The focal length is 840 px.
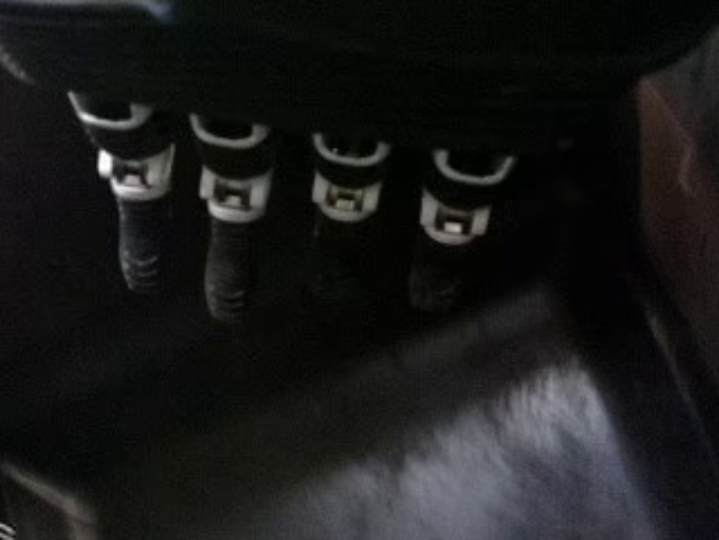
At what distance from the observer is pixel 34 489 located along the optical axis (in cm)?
35.6

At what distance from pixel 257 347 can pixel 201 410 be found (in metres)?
0.043

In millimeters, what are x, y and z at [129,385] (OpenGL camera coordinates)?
(-93, -46, -330)

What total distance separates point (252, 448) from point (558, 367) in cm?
13.0

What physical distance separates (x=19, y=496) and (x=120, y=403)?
0.073 m

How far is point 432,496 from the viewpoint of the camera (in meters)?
0.318

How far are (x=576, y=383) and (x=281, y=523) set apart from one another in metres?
0.131

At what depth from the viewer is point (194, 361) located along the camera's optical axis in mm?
325

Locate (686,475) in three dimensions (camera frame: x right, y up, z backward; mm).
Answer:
(118, -72, -284)

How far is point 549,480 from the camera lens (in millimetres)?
307

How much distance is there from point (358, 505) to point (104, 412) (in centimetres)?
11.3

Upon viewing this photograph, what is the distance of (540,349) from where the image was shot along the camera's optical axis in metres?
0.319

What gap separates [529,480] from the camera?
309 millimetres

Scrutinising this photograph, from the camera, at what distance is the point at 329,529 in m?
0.326

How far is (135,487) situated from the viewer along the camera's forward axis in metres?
0.358

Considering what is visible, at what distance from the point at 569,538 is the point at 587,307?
0.288 feet

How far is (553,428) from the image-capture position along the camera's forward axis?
311 millimetres

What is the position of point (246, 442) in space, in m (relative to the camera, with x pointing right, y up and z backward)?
(-0.048, -0.072, -0.346)
